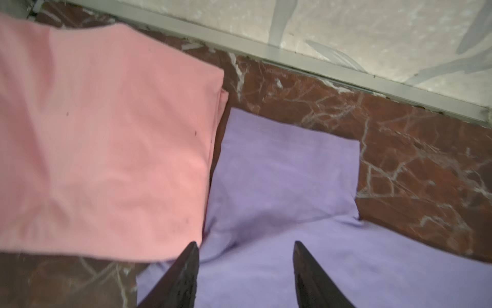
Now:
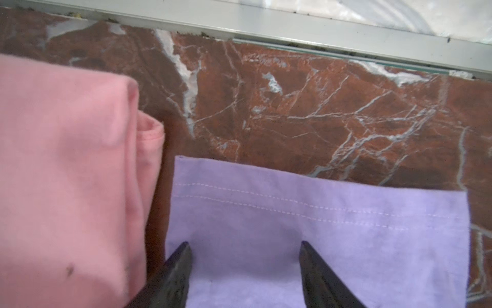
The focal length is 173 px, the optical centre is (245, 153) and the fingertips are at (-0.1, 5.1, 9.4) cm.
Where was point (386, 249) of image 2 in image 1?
[318, 159]
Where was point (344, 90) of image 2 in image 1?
[312, 91]
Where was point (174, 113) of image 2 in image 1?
[232, 89]
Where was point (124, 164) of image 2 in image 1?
[216, 103]
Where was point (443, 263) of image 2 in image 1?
[345, 171]
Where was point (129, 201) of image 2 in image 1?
[214, 119]
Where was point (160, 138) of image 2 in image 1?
[226, 98]
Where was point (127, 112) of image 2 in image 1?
[222, 83]
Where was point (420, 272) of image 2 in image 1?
[333, 171]
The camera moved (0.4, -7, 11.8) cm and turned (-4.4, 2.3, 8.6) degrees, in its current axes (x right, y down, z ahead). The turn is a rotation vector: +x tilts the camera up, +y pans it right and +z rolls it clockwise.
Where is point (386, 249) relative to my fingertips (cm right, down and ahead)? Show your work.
In image 1: (318, 159)
Lens distortion: small
Corrected for the turn = (318, 159) rotated by (4.4, -2.3, -8.6) degrees = (309, 135)
Disparity in y = 135 − 249 = -114 px
Pixels from centre = 135 − 153 = -18 px
Depth = (focal length × move down − pixels from centre × move ahead) ÷ disparity = (173 × (-7) − (-18) × 11.8) ÷ (-114) = (-1211 − (-212.4)) ÷ (-114) = -998.6 ÷ (-114) = 8.8 cm
Right of the camera ≈ 7.2 cm
Down from the camera ≈ 4.6 cm
Offset = (right, down, depth) − fingertips = (7.2, 4.6, 8.8) − (-0.1, 5.1, 9.4) = (7.3, -0.5, -0.6) cm
If I closed now, would that point be between the fingertips? no
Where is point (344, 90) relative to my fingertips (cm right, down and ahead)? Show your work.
In image 1: (312, 91)
Lens distortion: small
Corrected for the turn = (312, 91) rotated by (4.4, -2.3, -8.6) degrees = (295, 67)
Disparity in x = 295 − 344 = -49 px
Pixels from centre = 295 − 245 = 50 px
Depth = (focal length × move right − pixels from centre × move ahead) ÷ disparity = (173 × 0.4 − 50 × 11.8) ÷ (-49) = (69.2 − 590) ÷ (-49) = -520.8 ÷ (-49) = 10.6 cm
Right of the camera ≈ 6.1 cm
Down from the camera ≈ -3.6 cm
Offset = (right, down, depth) − fingertips = (6.1, -3.6, 10.6) − (-0.1, 5.1, 9.4) = (6.2, -8.7, 1.2) cm
If I closed now, would that point be between the fingertips? no
